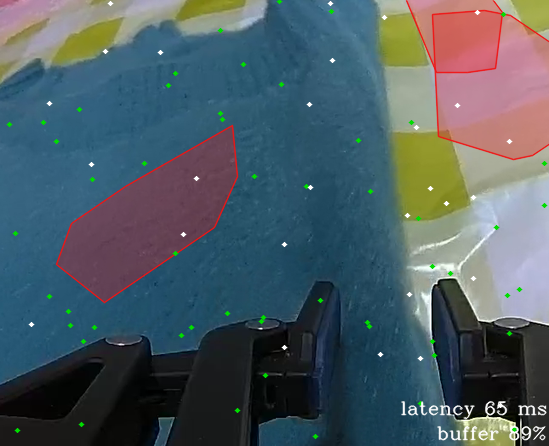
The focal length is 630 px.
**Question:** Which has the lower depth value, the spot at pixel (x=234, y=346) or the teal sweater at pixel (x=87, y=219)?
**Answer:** the spot at pixel (x=234, y=346)

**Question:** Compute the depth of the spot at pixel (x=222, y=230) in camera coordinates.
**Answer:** 0.238 m

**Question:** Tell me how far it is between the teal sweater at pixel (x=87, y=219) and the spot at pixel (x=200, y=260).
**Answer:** 0.060 m

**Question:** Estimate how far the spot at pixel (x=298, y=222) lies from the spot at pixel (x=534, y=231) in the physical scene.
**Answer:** 0.089 m

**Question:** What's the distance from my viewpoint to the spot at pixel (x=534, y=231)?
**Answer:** 0.226 m

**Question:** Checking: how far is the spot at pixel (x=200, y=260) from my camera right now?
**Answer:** 0.235 m

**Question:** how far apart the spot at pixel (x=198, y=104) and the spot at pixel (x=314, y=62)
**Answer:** 0.058 m

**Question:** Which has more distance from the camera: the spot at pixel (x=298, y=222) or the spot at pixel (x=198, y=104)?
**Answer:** the spot at pixel (x=198, y=104)

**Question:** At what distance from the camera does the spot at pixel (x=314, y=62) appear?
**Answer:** 0.268 m

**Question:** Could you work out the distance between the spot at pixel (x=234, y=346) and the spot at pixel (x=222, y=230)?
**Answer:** 0.147 m

